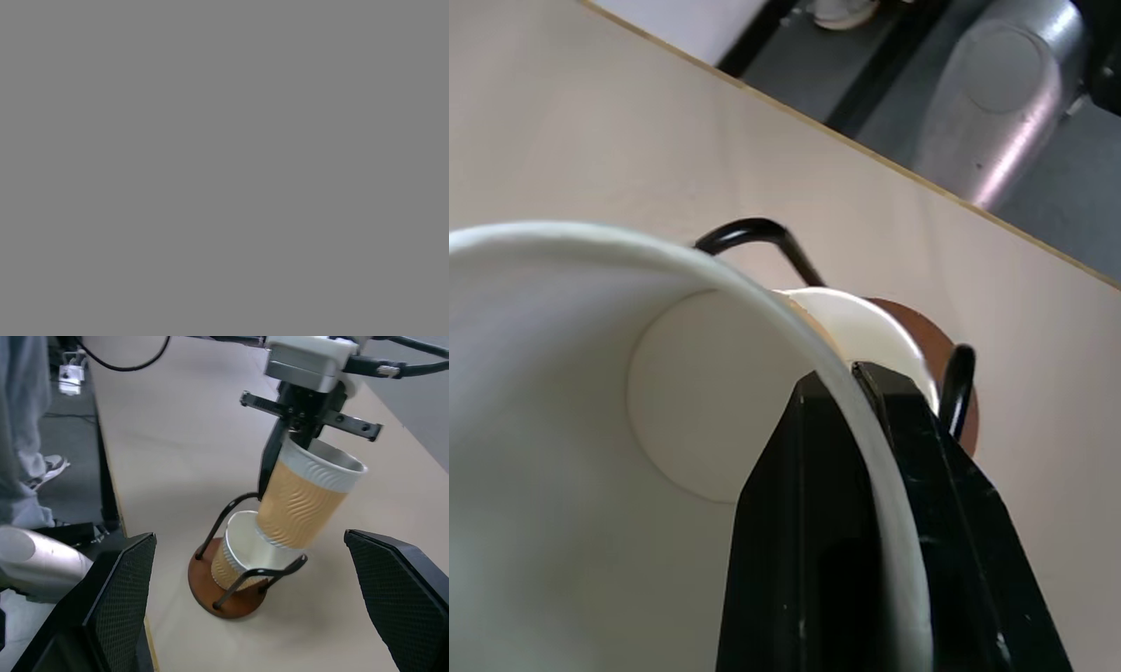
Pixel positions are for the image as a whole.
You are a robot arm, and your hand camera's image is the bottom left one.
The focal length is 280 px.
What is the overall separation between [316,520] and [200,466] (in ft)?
0.841

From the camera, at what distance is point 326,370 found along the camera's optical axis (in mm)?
159

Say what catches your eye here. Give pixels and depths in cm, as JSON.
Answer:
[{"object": "seated cup", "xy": [242, 558], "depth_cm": 27.6}]

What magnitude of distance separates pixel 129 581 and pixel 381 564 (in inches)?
2.87

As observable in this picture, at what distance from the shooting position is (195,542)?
0.370m

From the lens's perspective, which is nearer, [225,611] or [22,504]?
[225,611]

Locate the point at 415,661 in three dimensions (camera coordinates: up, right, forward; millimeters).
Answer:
(-38, 47, 67)

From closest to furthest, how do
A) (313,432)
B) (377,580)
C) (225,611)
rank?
(377,580)
(313,432)
(225,611)

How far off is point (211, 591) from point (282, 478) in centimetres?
17.5

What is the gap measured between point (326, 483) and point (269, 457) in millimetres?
63

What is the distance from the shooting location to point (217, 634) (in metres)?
0.312

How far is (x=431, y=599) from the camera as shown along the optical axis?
0.203 ft

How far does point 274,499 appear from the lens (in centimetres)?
23.7

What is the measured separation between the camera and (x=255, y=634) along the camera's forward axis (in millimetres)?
324

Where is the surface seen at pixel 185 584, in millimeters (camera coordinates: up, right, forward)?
(-96, -43, 334)

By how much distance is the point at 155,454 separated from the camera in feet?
1.428

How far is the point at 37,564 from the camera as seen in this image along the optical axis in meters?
0.412

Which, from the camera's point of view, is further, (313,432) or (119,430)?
(119,430)
